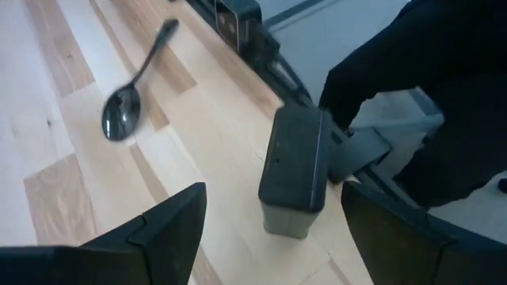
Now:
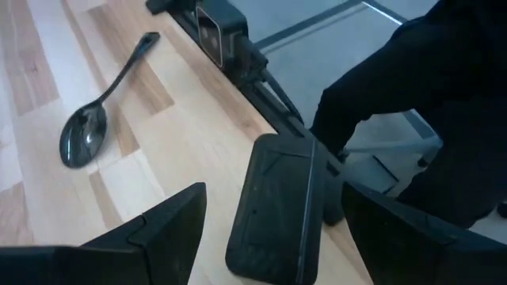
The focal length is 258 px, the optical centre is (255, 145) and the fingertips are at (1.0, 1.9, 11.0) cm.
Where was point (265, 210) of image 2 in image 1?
[285, 160]
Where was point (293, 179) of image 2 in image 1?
[306, 139]
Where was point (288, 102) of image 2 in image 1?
[297, 80]
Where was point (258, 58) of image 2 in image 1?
[271, 43]
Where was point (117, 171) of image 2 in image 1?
[153, 143]
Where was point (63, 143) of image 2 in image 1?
[104, 121]
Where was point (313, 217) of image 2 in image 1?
[321, 165]
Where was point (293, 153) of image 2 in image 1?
[305, 121]
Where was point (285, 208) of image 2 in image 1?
[300, 159]
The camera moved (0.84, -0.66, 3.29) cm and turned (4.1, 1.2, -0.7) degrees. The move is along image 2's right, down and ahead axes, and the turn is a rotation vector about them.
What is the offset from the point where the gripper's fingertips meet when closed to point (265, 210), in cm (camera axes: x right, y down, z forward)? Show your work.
In image 1: (285, 160)
Lens distortion: small
Without the rotation = (285, 160) rotated by (-4.1, -1.2, 0.7) degrees = (279, 179)
Shift in y = 179 - 210 = -31 px
Pixels from centre = 179 - 145 = 34 px
Depth = (focal length * move down - pixels from centre * move ahead) / shift = (258 * (-0.66) - 34 * 3.29) / (-31) = (-170.28 - 111.86) / (-31) = -282.14 / (-31) = 9.1 cm
Right of the camera = (x - centre x) * depth / focal length = (265 - 255) * 9.1 / 258 = 0.4 cm
Down from the camera = (y - centre y) * depth / focal length = (210 - 145) * 9.1 / 258 = 2.3 cm
From the fingertips = (right, down, depth) - fingertips = (0.4, 2.3, 9.1) - (1.0, 1.9, 11.0) = (-0.6, 0.4, -1.9) cm
If I closed now, would that point be between the fingertips? yes
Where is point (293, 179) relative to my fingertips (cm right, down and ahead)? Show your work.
In image 1: (306, 139)
Lens distortion: small
Without the rotation = (306, 139) rotated by (-4.1, -1.2, 0.7) degrees = (300, 158)
Shift in y = 158 - 179 = -21 px
Pixels from centre = 158 - 145 = 13 px
Depth = (focal length * move down - pixels from centre * move ahead) / shift = (258 * (-0.66) - 13 * 3.29) / (-21) = (-170.28 - 42.77) / (-21) = -213.05 / (-21) = 10.1 cm
Right of the camera = (x - centre x) * depth / focal length = (293 - 255) * 10.1 / 258 = 1.5 cm
Down from the camera = (y - centre y) * depth / focal length = (179 - 145) * 10.1 / 258 = 1.3 cm
From the fingertips = (right, down, depth) - fingertips = (1.5, 1.3, 10.1) - (1.0, 1.9, 11.0) = (0.5, -0.6, -0.9) cm
If I closed now, would that point be between the fingertips? yes
